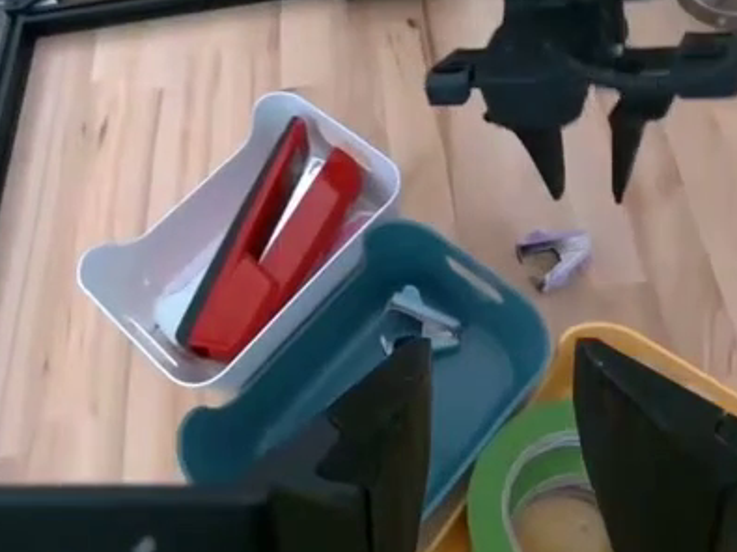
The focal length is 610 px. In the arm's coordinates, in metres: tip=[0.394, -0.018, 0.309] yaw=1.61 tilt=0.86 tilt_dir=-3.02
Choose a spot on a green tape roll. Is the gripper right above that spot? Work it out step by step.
Green tape roll: at (530, 472)
Where the gripper would land: (512, 519)
Offset right in the picture ≈ 0.011 m
Offset up in the picture ≈ 0.026 m
Picture right, in the arm's axes = (cos(yaw), sin(yaw)) = (cos(1.61), sin(1.61)) = (-0.039, 0.999)
Picture up, in the arm's axes = (-sin(yaw), cos(yaw)) = (-0.999, -0.039)
Move = offset right × picture right + offset up × picture up = 0.011 × (-0.039, 0.999) + 0.026 × (-0.999, -0.039) = (-0.026, 0.010) m
Target = tip + move = (0.394, -0.018) + (-0.026, 0.010) = (0.368, -0.008) m
Length of the move = √((-0.026)² + 0.010²) = 0.028 m
Lined up (within 0.02 m)? 0.028 ≥ 0.02, so no
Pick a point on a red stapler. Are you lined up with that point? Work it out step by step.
Red stapler: at (299, 202)
Where the gripper would land: (512, 519)
Offset right in the picture ≈ -0.138 m
Offset up in the picture ≈ 0.205 m
Picture right, in the arm's axes = (cos(yaw), sin(yaw)) = (cos(1.61), sin(1.61)) = (-0.039, 0.999)
Picture up, in the arm's axes = (-sin(yaw), cos(yaw)) = (-0.999, -0.039)
Move = offset right × picture right + offset up × picture up = -0.138 × (-0.039, 0.999) + 0.205 × (-0.999, -0.039) = (-0.199, -0.146) m
Target = tip + move = (0.394, -0.018) + (-0.199, -0.146) = (0.195, -0.164) m
Length of the move = √((-0.199)² + (-0.146)²) = 0.247 m
Lined up (within 0.02 m)? 0.247 ≥ 0.02, so no
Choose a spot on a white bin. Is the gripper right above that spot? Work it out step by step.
White bin: at (133, 271)
Where the gripper would land: (512, 519)
Offset right in the picture ≈ -0.259 m
Offset up in the picture ≈ 0.164 m
Picture right, in the arm's axes = (cos(yaw), sin(yaw)) = (cos(1.61), sin(1.61)) = (-0.039, 0.999)
Picture up, in the arm's axes = (-sin(yaw), cos(yaw)) = (-0.999, -0.039)
Move = offset right × picture right + offset up × picture up = -0.259 × (-0.039, 0.999) + 0.164 × (-0.999, -0.039) = (-0.154, -0.265) m
Target = tip + move = (0.394, -0.018) + (-0.154, -0.265) = (0.240, -0.283) m
Length of the move = √((-0.154)² + (-0.265)²) = 0.306 m
Lined up (within 0.02 m)? 0.306 ≥ 0.02, so no
